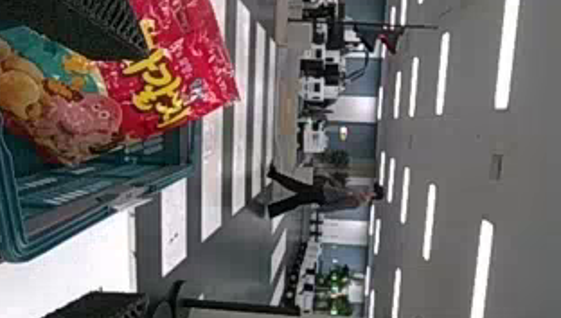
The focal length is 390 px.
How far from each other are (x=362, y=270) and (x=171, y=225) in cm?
1181.5

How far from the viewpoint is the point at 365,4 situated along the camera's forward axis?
1291.5 centimetres

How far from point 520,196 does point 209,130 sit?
9.045ft

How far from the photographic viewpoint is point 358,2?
12.99 metres

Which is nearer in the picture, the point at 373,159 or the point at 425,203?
the point at 425,203

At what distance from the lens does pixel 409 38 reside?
30.163 feet

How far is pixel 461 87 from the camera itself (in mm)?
5224

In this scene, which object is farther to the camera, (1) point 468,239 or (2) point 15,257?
(1) point 468,239

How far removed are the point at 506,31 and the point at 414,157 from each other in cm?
436.4

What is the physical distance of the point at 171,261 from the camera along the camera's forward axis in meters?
2.67

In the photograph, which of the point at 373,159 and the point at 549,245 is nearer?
the point at 549,245

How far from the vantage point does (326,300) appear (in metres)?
10.35

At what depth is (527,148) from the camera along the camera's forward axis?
10.617ft

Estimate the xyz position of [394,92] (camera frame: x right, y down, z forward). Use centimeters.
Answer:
(329.9, -191.5, 1120.8)

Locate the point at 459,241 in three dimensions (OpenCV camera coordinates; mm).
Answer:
(2261, 1046, 4786)

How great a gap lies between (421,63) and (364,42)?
2.11 m

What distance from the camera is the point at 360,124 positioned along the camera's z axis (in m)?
12.97

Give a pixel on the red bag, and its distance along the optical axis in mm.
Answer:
[175,44], 391 mm
